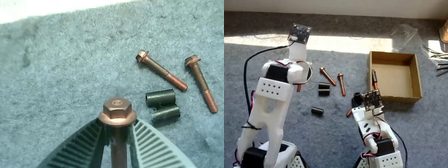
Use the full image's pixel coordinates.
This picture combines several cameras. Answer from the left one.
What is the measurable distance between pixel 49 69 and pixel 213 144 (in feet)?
0.752

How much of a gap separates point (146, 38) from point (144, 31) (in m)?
0.010

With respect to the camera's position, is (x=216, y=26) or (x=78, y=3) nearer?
(x=216, y=26)

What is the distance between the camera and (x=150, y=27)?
0.270 metres

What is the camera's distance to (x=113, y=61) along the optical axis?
0.881 ft

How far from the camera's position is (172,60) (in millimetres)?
260

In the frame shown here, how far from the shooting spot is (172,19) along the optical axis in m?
0.268

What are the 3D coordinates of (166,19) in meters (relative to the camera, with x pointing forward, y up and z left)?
(0.269, 0.088, -0.074)

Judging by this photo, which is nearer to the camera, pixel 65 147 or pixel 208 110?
pixel 65 147

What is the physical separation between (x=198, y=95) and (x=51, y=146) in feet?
0.645

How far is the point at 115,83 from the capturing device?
0.866 feet

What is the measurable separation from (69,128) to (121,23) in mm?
155

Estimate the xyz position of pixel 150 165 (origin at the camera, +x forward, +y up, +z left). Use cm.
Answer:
(8.0, -3.2, -1.5)

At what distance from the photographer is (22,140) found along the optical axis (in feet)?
0.872

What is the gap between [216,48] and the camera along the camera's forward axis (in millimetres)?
256

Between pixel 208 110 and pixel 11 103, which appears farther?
pixel 11 103

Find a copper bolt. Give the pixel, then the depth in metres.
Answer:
(117, 110), 0.108 metres

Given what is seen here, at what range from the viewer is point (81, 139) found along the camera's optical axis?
99 mm
